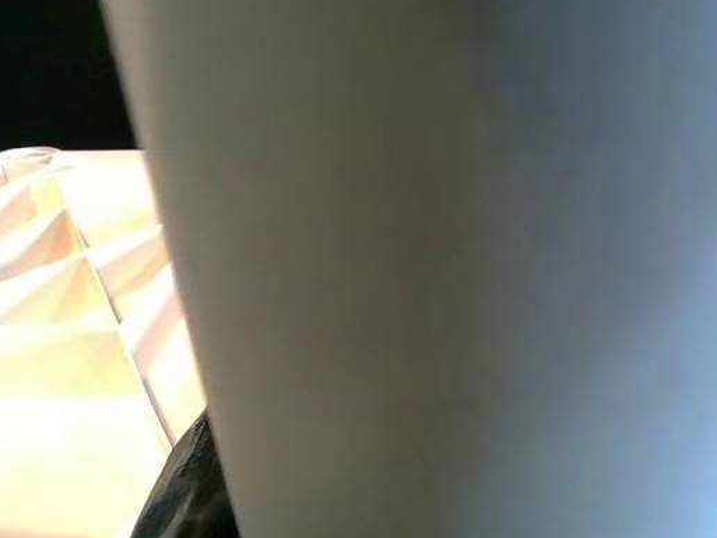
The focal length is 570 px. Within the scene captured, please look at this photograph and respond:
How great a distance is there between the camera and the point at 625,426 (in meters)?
0.055

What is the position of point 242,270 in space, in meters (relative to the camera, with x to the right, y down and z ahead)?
(-0.011, 0.000, 0.053)

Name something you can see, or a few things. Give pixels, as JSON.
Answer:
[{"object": "ribbed underside", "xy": [44, 365]}]

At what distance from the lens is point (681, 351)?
0.172ft

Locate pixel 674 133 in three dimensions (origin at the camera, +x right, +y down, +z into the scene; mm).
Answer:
(26, -11, 46)

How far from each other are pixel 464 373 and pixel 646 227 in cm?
2.1

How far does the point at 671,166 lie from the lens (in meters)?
0.046

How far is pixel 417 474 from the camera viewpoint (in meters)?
0.058

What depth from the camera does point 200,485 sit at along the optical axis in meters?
0.066

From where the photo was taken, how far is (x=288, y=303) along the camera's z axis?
0.054 m

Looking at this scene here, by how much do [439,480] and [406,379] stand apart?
12 mm

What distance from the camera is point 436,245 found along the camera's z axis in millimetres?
49

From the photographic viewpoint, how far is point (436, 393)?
0.054 metres

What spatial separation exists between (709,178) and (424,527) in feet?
0.147
